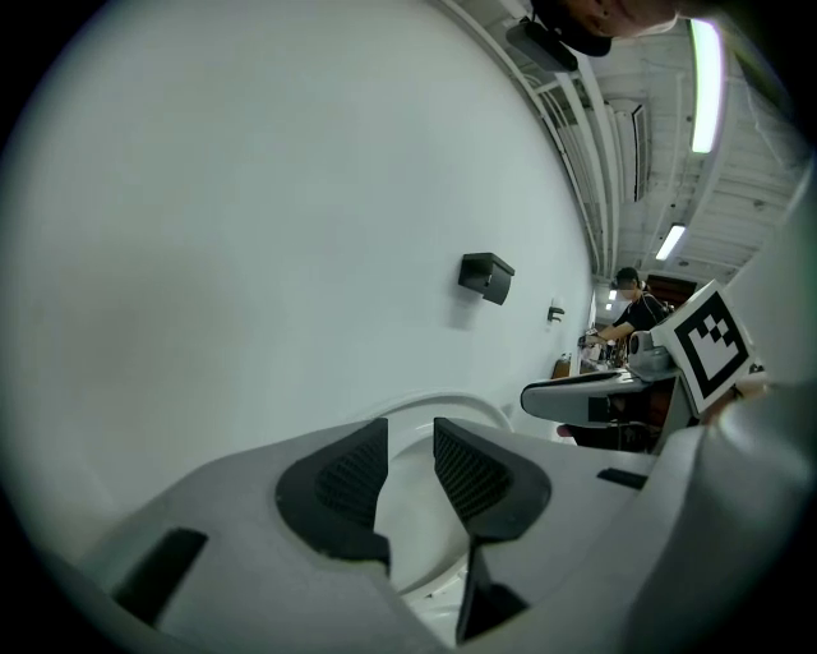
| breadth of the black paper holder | 11.7 cm |
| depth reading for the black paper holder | 52.2 cm |
